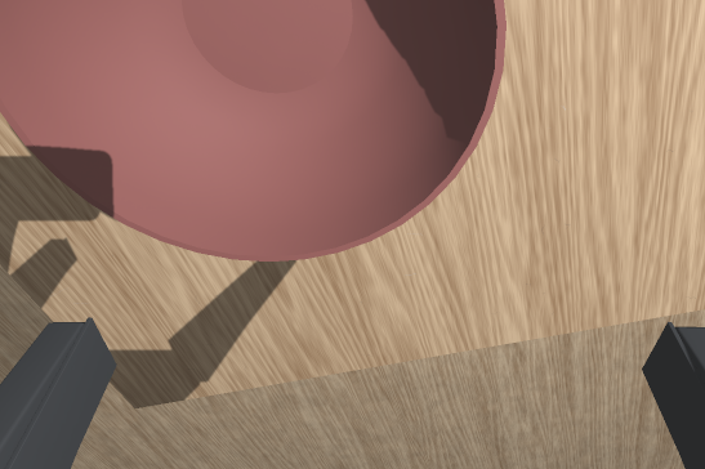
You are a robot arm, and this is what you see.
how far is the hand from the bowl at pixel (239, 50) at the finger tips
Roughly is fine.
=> 174 mm
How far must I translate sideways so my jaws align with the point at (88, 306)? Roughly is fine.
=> left 185 mm
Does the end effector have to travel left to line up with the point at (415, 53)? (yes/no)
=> no
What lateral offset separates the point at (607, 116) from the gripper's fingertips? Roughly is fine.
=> right 114 mm
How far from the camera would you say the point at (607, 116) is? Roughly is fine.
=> 259 mm
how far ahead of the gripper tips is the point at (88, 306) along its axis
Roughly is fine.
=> 155 mm
